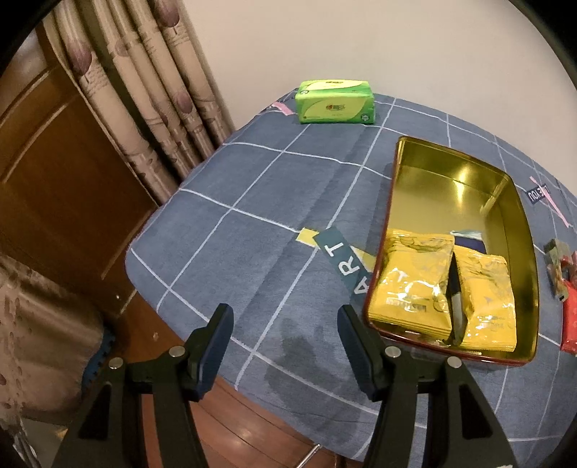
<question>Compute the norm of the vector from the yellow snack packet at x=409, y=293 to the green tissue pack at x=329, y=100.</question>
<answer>324 millimetres</answer>
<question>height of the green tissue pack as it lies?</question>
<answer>64 millimetres</answer>
